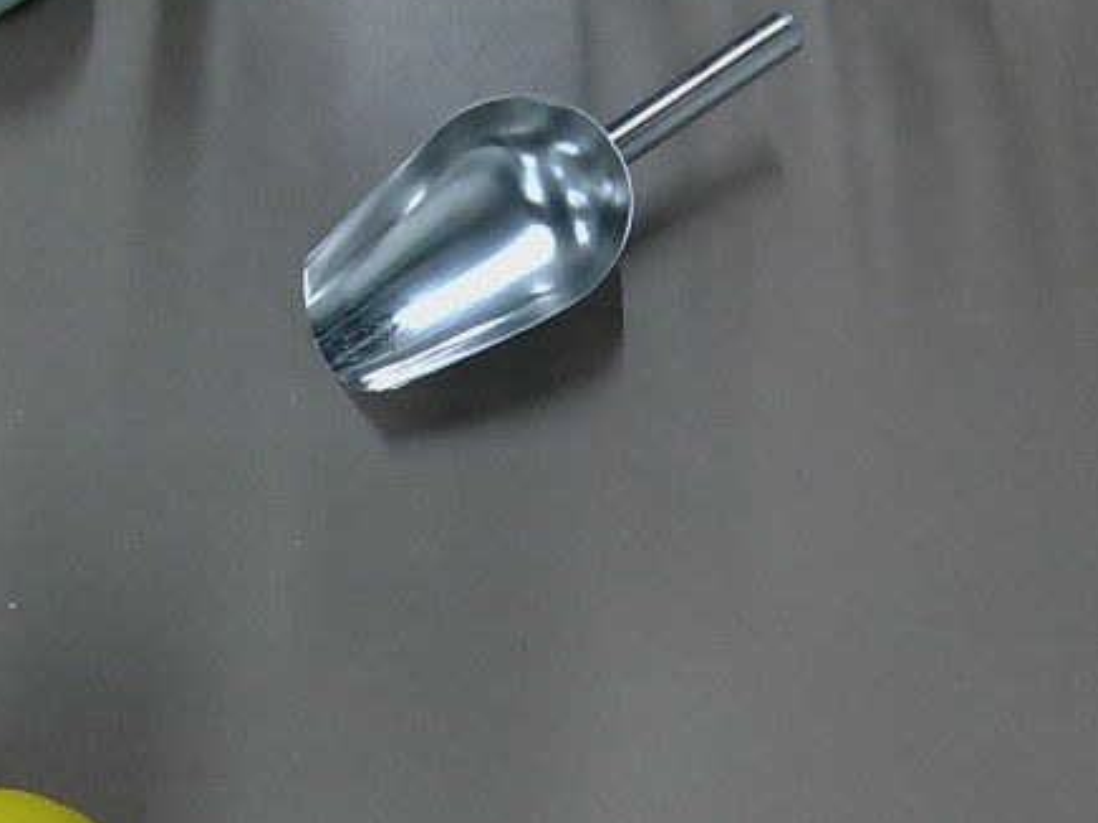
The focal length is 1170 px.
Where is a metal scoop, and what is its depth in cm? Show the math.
Pixel: (506, 215)
Endpoints: (483, 105), (617, 256)
Size in the image = √((617 − 483)² + (256 − 105)²) = 202 px
Physical size ≈ 8.7 cm
Distance from the camera = focal length × physical size / size in the image = 1170 × 8.7 / 202 = 50.4 cm
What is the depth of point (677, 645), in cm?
48.5
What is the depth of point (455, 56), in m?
0.541
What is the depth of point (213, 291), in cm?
51.1
